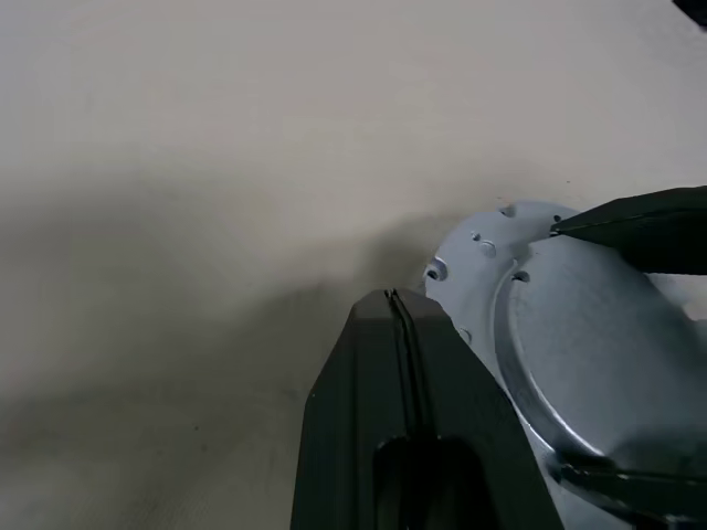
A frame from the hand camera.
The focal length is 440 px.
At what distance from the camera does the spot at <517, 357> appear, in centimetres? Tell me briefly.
It's roughly 9.9 centimeters from the lens.
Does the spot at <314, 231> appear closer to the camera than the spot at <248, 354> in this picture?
No
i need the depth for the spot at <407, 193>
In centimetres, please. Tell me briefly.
17.3 centimeters from the camera.
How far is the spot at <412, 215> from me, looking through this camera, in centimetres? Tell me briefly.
Approximately 16.9 centimeters.
